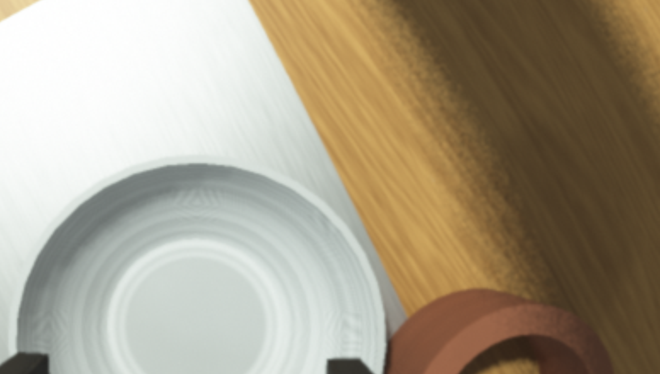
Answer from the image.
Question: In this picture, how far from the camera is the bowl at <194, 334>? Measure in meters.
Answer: About 0.257 meters

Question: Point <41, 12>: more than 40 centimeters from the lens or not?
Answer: No

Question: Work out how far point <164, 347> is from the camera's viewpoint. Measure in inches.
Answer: About 10.0 inches

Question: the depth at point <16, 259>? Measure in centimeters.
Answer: About 24.5 centimeters

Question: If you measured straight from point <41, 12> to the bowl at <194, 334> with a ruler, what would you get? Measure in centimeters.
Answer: About 15.1 centimeters

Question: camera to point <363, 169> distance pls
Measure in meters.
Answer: About 0.278 meters

